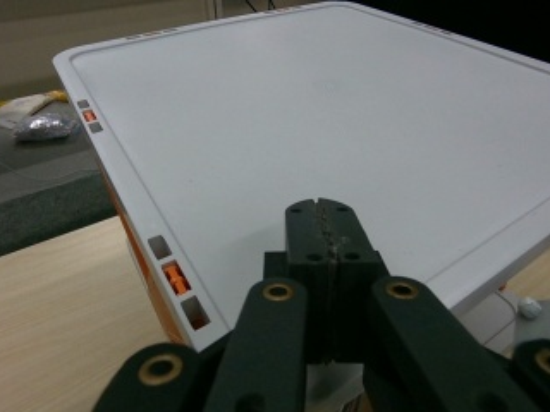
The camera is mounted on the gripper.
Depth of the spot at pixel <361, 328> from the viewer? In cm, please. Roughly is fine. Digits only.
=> 8
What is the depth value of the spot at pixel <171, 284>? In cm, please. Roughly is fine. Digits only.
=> 10
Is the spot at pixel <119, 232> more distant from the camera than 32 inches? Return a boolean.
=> False
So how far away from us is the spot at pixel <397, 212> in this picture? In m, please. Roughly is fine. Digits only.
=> 0.13
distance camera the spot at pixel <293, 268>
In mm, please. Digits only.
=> 74
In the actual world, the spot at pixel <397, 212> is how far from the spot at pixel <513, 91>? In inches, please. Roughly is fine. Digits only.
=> 5
